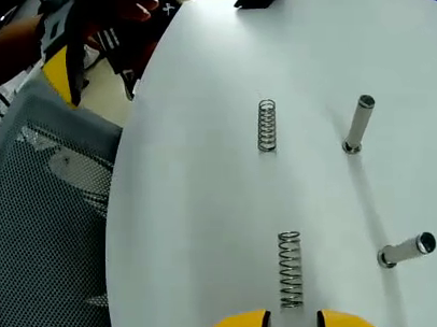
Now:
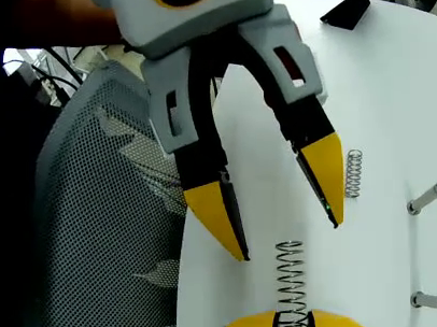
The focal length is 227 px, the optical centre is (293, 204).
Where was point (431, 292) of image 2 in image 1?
[400, 239]
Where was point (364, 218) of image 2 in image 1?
[291, 171]
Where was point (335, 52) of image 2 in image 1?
[252, 31]
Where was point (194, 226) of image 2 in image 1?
[119, 225]
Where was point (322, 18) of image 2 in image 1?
[236, 5]
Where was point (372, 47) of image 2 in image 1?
[289, 18]
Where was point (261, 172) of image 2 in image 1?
[174, 153]
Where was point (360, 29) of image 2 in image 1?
[276, 6]
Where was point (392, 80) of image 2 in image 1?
[310, 38]
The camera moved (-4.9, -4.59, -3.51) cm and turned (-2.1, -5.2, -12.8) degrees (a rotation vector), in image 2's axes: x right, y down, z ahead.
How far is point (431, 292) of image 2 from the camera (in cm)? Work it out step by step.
Same point in image 1: (400, 239)
Lens distortion: too large to triangulate
Depth by eye: about 19.0 cm
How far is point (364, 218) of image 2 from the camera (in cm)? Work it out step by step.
Same point in image 1: (291, 171)
Lens distortion: small
Without the rotation = (291, 171) rotated by (2.1, 5.2, 12.8) degrees = (320, 165)
Parallax in y = 165 - 218 = -53 px
Pixels from centre = 165 - 204 = -39 px
Depth = (focal length * move down - pixels from centre * move ahead) / parallax = (227 * (-4.59) - (-39) * (-3.51)) / (-53) = (-1041.93 - 136.89) / (-53) = -1178.82 / (-53) = 22.2 cm
